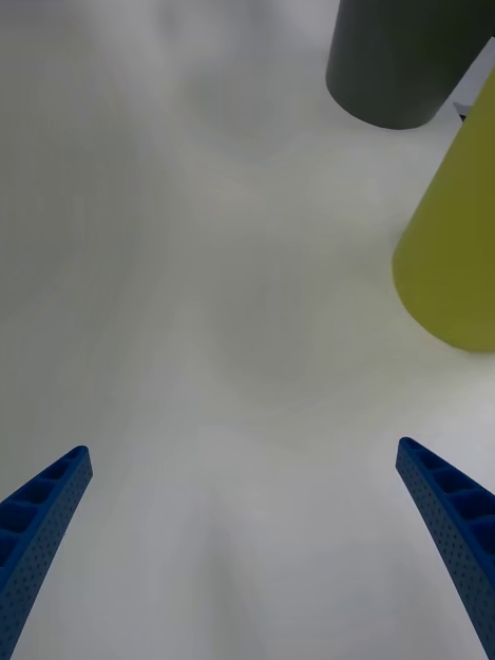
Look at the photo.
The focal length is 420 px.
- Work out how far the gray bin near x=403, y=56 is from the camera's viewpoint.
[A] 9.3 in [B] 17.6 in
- B
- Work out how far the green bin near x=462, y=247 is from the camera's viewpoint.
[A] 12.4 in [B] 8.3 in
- A
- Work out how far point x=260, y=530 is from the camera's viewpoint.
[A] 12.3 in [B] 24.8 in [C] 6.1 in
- A
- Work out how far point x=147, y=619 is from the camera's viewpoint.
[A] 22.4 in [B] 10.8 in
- B
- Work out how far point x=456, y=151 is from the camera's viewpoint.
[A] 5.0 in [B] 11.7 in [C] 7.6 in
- B
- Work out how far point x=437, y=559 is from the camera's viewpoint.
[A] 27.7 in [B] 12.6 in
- B
